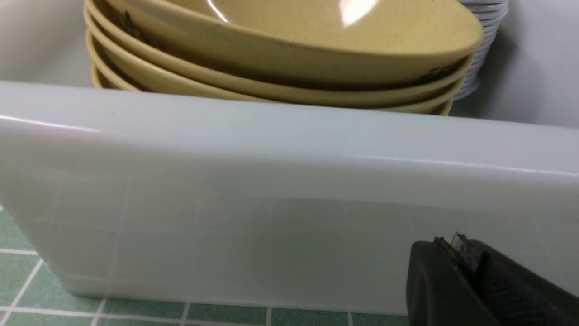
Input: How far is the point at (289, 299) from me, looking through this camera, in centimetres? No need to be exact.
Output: 23 centimetres.
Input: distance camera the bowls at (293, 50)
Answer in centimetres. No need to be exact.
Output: 16 centimetres.
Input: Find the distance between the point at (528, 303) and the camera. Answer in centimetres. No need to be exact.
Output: 8 centimetres.
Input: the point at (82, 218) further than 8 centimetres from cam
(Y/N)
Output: Y.
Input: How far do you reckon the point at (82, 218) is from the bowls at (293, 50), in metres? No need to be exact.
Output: 0.11 metres.
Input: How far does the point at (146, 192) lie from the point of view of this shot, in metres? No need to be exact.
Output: 0.15 metres.
